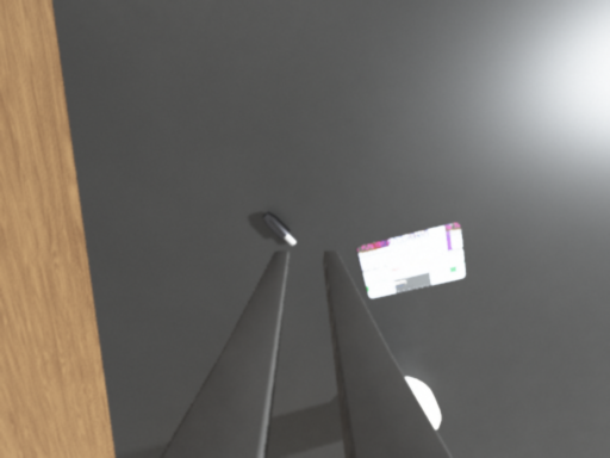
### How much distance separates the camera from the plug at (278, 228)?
9.4in

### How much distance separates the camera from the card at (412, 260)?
10.1in

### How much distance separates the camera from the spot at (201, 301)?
11.0in

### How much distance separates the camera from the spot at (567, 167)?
8.9in

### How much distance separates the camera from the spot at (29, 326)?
46.0in

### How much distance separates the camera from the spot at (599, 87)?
8.1in

